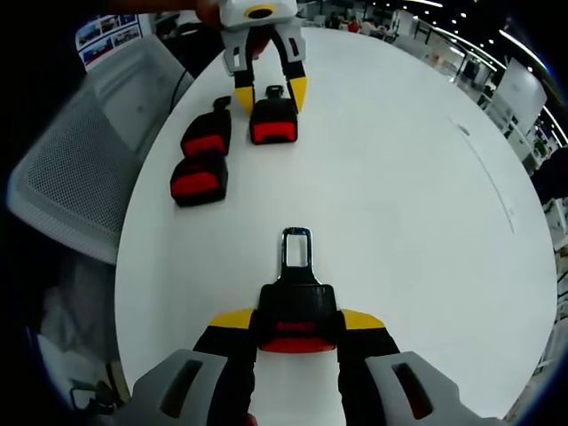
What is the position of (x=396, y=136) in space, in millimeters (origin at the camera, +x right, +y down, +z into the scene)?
(152, -120, 218)

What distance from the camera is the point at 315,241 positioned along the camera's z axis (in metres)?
0.15

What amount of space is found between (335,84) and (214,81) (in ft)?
0.83

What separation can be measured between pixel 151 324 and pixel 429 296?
257 mm

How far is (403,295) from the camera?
5.18 inches

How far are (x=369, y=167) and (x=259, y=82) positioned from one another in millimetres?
262

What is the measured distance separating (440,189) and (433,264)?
0.10 meters

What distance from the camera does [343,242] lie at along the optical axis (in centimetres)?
15.3

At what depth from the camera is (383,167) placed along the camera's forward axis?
19.0 centimetres

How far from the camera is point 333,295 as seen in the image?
0.379 feet

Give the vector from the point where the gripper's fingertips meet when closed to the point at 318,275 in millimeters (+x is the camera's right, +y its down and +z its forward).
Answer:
(18, -19, 16)

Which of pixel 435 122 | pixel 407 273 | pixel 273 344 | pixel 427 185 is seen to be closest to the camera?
pixel 273 344

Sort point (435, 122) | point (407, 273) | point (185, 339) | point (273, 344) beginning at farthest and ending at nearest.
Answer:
point (435, 122) → point (407, 273) → point (185, 339) → point (273, 344)

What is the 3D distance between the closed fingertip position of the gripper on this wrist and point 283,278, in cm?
2.3

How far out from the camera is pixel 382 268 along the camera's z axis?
5.61 inches

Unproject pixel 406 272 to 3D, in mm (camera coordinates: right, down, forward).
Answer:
(104, 46, 140)

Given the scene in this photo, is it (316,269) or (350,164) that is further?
(350,164)

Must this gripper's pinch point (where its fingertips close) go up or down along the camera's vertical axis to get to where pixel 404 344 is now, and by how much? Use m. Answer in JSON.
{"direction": "down", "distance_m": 0.044}

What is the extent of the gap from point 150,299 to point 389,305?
0.21 m

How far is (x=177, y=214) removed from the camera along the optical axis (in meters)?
0.16

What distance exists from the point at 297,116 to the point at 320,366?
0.28 metres

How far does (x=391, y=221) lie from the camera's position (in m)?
0.16

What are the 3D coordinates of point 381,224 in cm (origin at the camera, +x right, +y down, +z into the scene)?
(8.4, 0.4, 15.9)

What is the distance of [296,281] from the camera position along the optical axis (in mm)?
128

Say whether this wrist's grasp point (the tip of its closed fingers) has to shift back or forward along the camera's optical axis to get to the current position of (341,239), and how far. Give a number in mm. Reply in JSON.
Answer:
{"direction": "forward", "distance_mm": 29}

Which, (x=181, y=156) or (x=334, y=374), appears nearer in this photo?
(x=334, y=374)

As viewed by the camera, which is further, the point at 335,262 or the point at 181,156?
the point at 181,156
